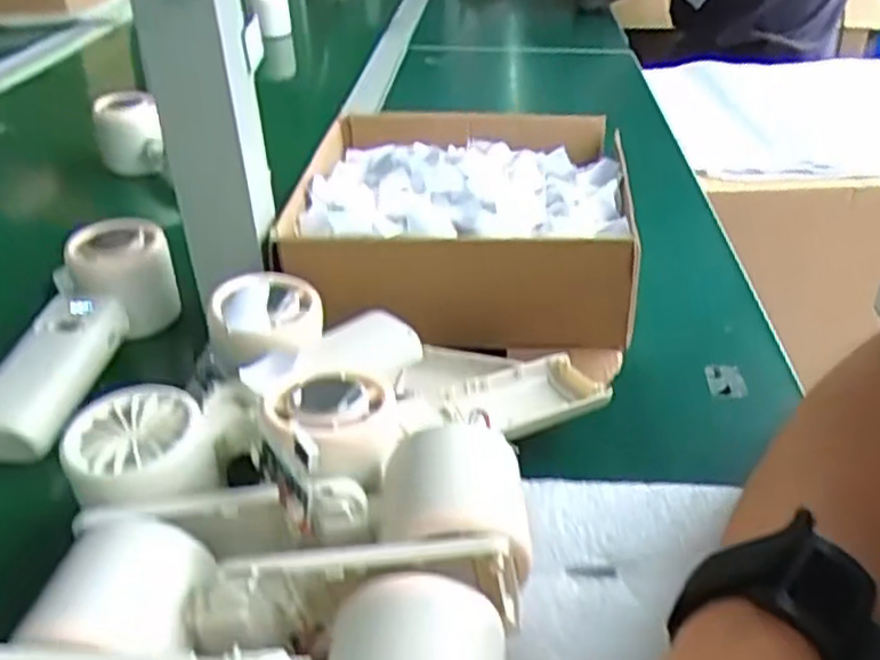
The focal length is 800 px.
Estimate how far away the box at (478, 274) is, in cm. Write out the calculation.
Edges: (272, 241), (639, 241)
Actual size ≈ 24.6 cm
Size in the image = 639 - 272 = 367 px
Depth = focal length × actual size / size in the image = 800 × 24.6 / 367 = 53.6 cm
